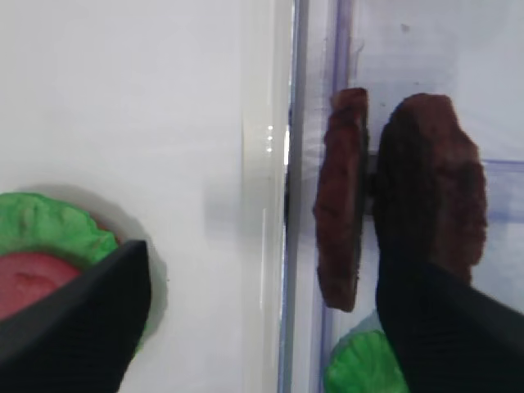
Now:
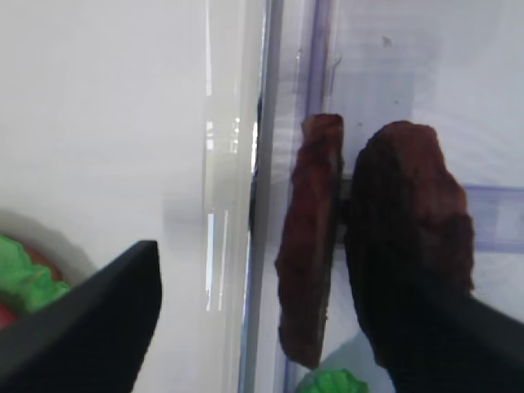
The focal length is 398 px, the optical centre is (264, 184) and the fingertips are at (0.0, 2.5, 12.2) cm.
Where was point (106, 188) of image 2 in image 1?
[156, 167]
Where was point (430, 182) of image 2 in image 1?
[446, 139]
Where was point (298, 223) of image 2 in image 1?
[331, 174]
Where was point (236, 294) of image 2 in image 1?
[274, 277]
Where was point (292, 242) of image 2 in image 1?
[327, 190]
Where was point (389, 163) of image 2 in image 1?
[410, 127]
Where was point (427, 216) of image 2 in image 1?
[444, 164]
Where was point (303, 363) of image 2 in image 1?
[338, 307]
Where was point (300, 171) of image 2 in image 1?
[331, 133]
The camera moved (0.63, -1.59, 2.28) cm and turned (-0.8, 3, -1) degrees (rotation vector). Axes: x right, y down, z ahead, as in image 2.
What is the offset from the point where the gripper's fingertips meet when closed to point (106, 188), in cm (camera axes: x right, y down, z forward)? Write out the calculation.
In image 1: (156, 167)
Lens distortion: small
Corrected for the turn = (156, 167) rotated by (0.8, -3, 1) degrees = (134, 159)
Disparity in y = 159 − 188 = -29 px
Pixels from centre = 159 − 184 = -25 px
Depth = (focal length × move down − pixels from centre × move ahead) ÷ disparity = (398 × (-1.59) − (-25) × 2.28) ÷ (-29) = (-632.82 − (-57)) ÷ (-29) = -575.82 ÷ (-29) = 19.9 cm
Right of the camera = (x − centre x) × depth ÷ focal length = (106 − 264) × 19.9 ÷ 398 = -7.9 cm
Down from the camera = (y − centre y) × depth ÷ focal length = (188 − 184) × 19.9 ÷ 398 = 0.2 cm
Offset = (right, down, depth) − fingertips = (-7.9, 0.2, 19.9) − (0.0, 2.5, 12.2) = (-7.9, -2.3, 7.7) cm
Would the fingertips close on that exact spot? no
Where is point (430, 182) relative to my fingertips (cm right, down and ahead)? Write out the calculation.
In image 1: (446, 139)
Lens distortion: small
Corrected for the turn = (446, 139) rotated by (0.8, -3, 1) degrees = (422, 137)
Disparity in y = 137 − 182 = -45 px
Pixels from centre = 137 − 184 = -47 px
Depth = (focal length × move down − pixels from centre × move ahead) ÷ disparity = (398 × (-1.59) − (-47) × 2.28) ÷ (-45) = (-632.82 − (-107.16)) ÷ (-45) = -525.66 ÷ (-45) = 11.7 cm
Right of the camera = (x − centre x) × depth ÷ focal length = (430 − 264) × 11.7 ÷ 398 = 4.9 cm
Down from the camera = (y − centre y) × depth ÷ focal length = (182 − 184) × 11.7 ÷ 398 = -0.1 cm
Offset = (right, down, depth) − fingertips = (4.9, -0.1, 11.7) − (0.0, 2.5, 12.2) = (4.9, -2.6, -0.5) cm
Would the fingertips close on that exact spot? no
